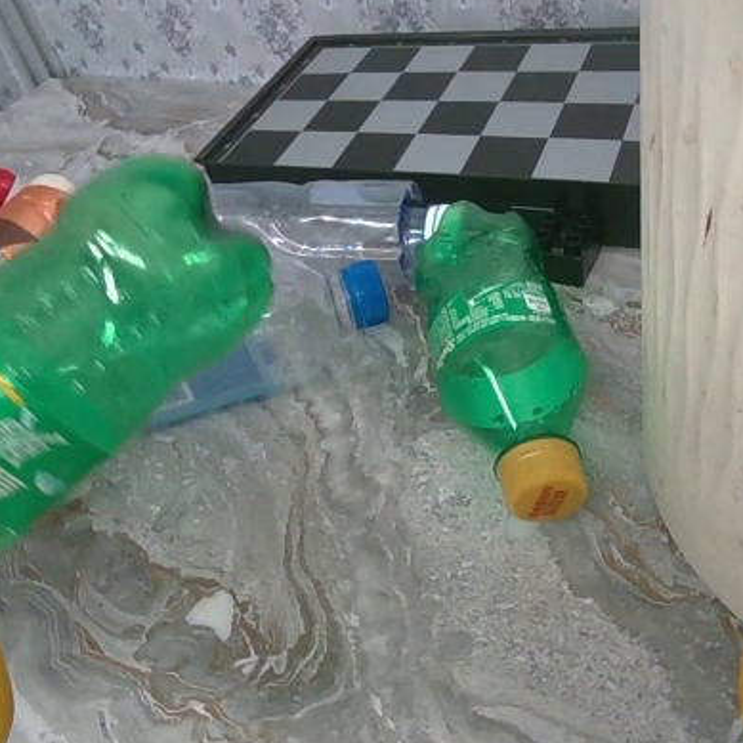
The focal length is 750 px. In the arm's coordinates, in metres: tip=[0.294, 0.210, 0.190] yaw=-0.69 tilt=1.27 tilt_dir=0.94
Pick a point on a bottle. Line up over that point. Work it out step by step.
Bottle: pixel (41, 392)
Spot straight below the gripper: below the image
Gap right in the image ≈ -0.083 m
Gap up in the image ≈ 0.085 m
Image right, in the arm's axes = (cos(yaw), sin(yaw)) = (cos(-0.69), sin(-0.69)) = (0.771, -0.637)
Image up, in the arm's axes = (-sin(yaw), cos(yaw)) = (0.637, 0.771)
Move = gap right × image right + gap up × image up = -0.083 × (0.771, -0.637) + 0.085 × (0.637, 0.771) = (-0.010, 0.118) m
Goal = tip + move = (0.294, 0.210) + (-0.010, 0.118) = (0.284, 0.328) m
Distance to move = √((-0.010)² + 0.118²) = 0.118 m
Already lined up (within 0.02 m)? 0.118 ≥ 0.02, so no
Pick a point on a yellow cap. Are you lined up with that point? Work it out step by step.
Yellow cap: pixel (543, 480)
Spot straight below the gripper: below the image
Gap right in the image ≈ 0.037 m
Gap up in the image ≈ 0.124 m
Image right, in the arm's axes = (cos(yaw), sin(yaw)) = (cos(-0.69), sin(-0.69)) = (0.771, -0.637)
Image up, in the arm's axes = (-sin(yaw), cos(yaw)) = (0.637, 0.771)
Move = gap right × image right + gap up × image up = 0.037 × (0.771, -0.637) + 0.124 × (0.637, 0.771) = (0.108, 0.072) m
Goal = tip + move = (0.294, 0.210) + (0.108, 0.072) = (0.402, 0.282) m
Distance to move = √(0.108² + 0.072²) = 0.130 m
Lined up (within 0.02 m)? 0.130 ≥ 0.02, so no
